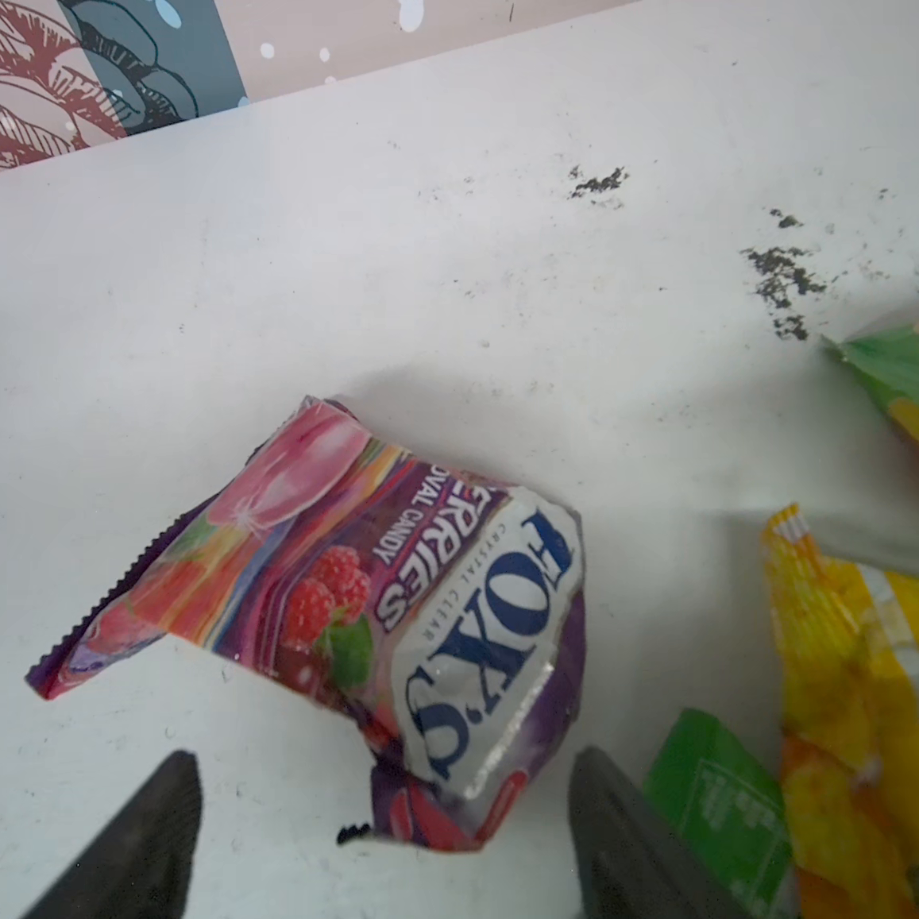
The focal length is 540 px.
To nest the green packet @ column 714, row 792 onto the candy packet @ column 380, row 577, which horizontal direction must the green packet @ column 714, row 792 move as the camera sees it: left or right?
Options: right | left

left

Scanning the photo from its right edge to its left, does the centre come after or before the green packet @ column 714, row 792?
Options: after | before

after

